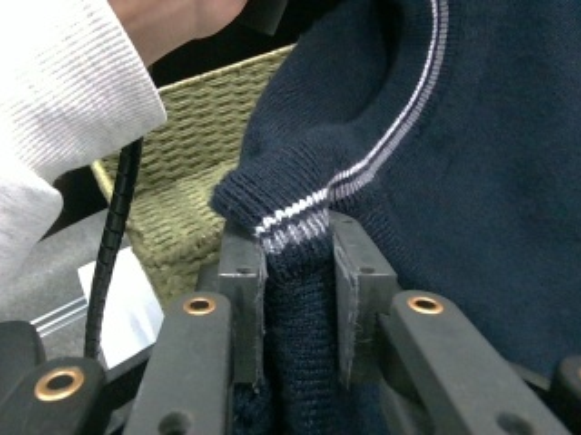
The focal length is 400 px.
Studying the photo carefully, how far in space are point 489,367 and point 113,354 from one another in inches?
11.83

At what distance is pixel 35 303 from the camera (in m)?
1.200

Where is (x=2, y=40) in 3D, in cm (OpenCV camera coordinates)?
(-9.3, -5.7, 11.9)

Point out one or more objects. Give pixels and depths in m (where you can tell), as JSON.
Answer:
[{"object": "sweater", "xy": [503, 182]}, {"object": "basket", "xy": [186, 154], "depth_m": 0.461}]

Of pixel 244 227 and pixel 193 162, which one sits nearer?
pixel 244 227

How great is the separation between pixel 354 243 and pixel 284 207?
1.8 cm

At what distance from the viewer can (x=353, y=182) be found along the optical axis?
112 millimetres

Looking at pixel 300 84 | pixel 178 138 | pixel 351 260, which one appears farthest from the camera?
pixel 178 138

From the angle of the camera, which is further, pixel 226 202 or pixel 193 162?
pixel 193 162

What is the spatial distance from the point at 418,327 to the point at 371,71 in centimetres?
10.0

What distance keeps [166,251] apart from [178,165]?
27.3 cm

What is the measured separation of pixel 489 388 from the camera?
0.174 feet

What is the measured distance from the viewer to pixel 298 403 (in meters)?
0.084

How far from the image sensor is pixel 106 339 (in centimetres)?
30.4

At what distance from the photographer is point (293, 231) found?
8.9 centimetres

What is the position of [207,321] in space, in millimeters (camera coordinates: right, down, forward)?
(-14, 17, 64)

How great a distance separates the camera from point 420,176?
0.403 feet

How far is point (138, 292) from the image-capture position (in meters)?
0.342
